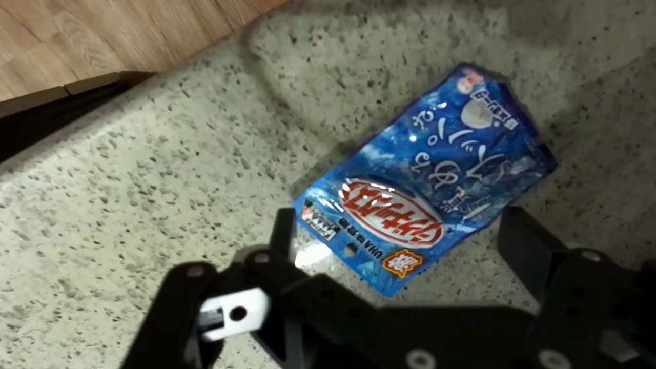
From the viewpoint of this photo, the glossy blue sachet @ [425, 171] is 18.8 centimeters away.
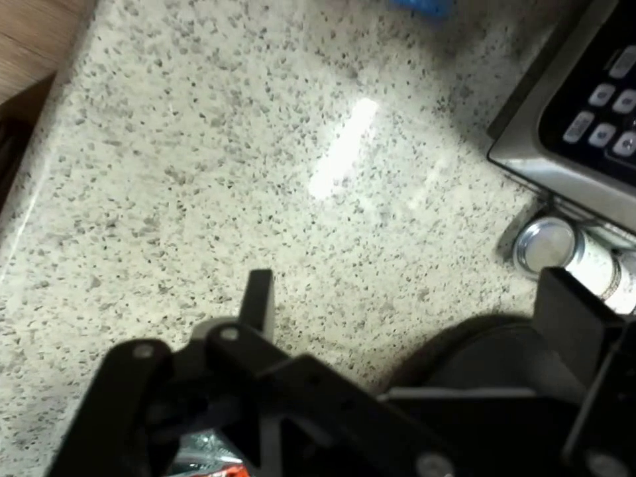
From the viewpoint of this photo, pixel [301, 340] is 35.9 centimeters away.
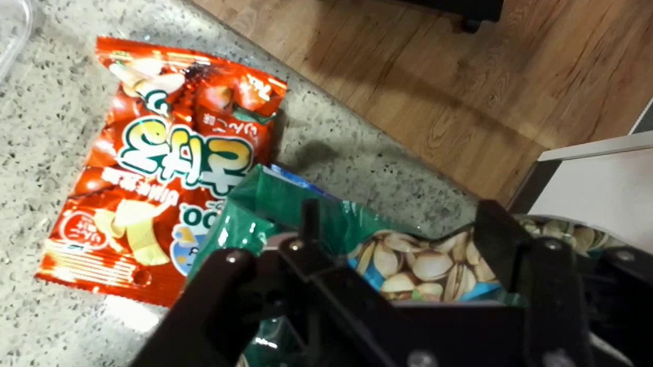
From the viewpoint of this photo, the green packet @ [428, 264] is 17.2 centimeters away.
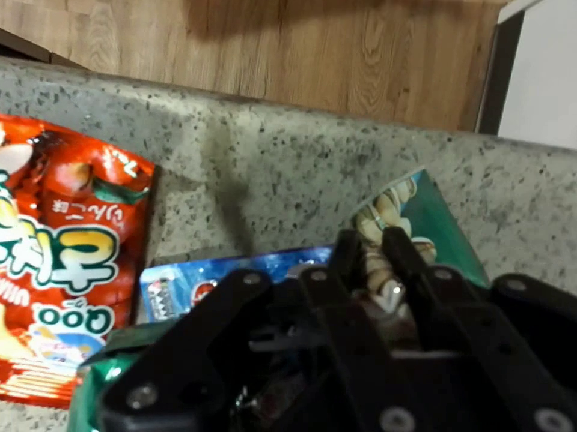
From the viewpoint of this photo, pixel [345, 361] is 8.6 centimeters away.
